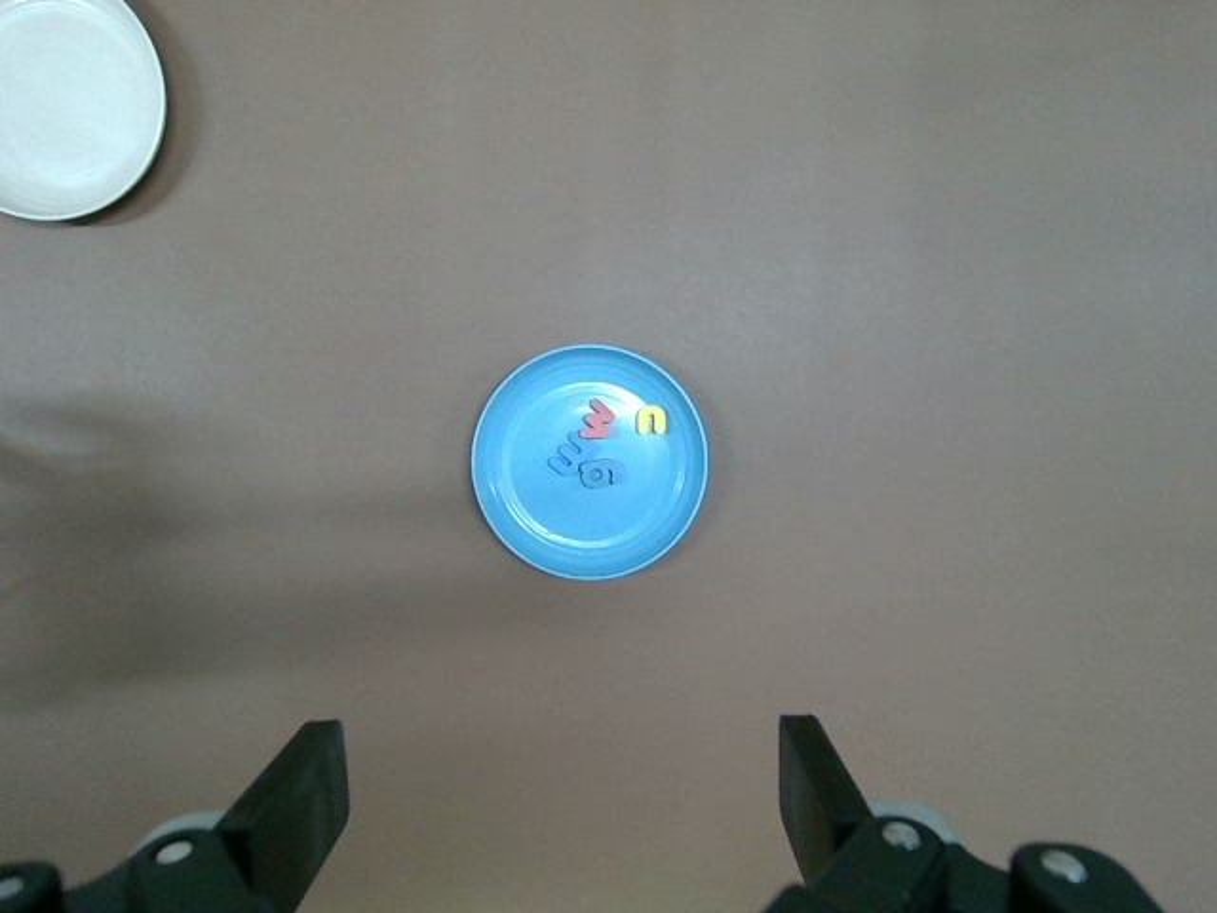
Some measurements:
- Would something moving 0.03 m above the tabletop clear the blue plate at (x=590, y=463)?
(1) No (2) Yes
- 2
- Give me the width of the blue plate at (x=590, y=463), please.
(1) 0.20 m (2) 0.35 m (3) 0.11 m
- 1
